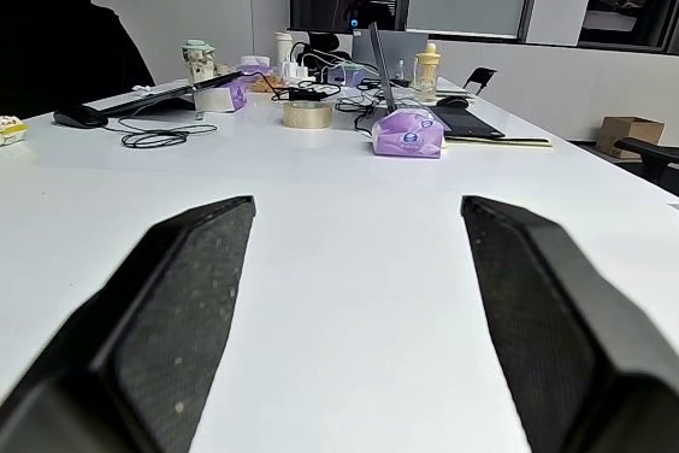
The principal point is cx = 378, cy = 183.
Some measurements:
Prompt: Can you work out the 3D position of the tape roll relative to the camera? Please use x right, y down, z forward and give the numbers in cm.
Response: (-14.4, -15.3, 79.2)

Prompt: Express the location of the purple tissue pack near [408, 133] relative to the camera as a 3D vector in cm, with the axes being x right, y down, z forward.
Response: (7.1, -9.0, 63.0)

